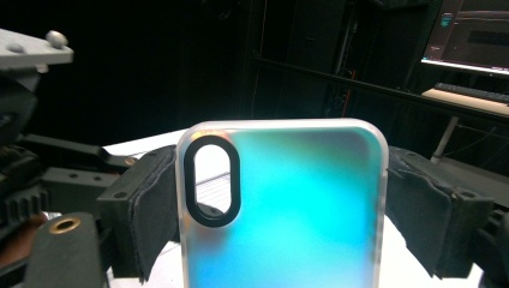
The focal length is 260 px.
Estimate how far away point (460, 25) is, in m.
1.225
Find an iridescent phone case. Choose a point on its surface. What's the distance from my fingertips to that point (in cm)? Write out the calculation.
Where the fingertips would meet: pixel (274, 159), depth ≈ 11.2 cm
Iridescent phone case: pixel (294, 237), depth ≈ 8.1 cm
Ahead = object depth - fingertip depth = 8.1 - 11.2 = -3.1 cm
Right of the fingertips ≈ 0.4 cm
Down from the fingertips ≈ 2.2 cm
Total distance = √(ahead² + right² + down²) = √((-3.1)² + 0.4² + 2.2²) = 3.8 cm
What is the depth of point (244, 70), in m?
1.332
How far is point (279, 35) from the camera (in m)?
1.455
